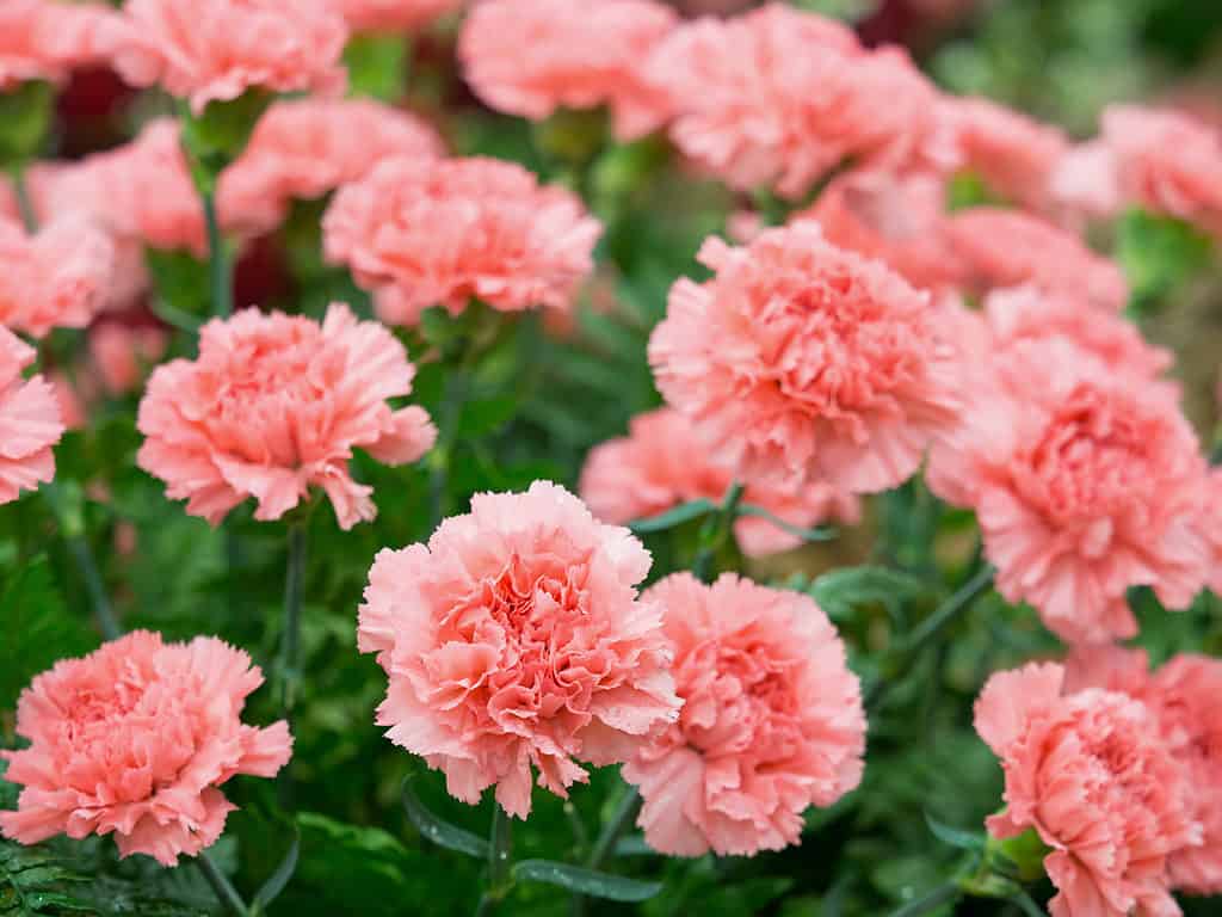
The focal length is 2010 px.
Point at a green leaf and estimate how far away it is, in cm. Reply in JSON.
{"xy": [586, 880], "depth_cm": 46.8}
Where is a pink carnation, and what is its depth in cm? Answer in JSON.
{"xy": [518, 646], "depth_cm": 41.6}
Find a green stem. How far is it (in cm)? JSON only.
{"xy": [217, 259], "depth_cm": 59.2}
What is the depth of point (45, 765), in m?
0.445
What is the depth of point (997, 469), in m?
0.526
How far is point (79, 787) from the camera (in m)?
0.440
